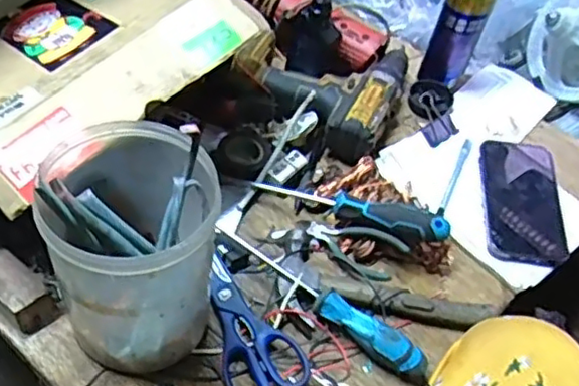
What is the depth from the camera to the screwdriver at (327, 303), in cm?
59.7
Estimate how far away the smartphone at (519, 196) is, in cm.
68.2
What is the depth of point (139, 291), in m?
0.459
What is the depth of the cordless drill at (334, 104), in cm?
75.4
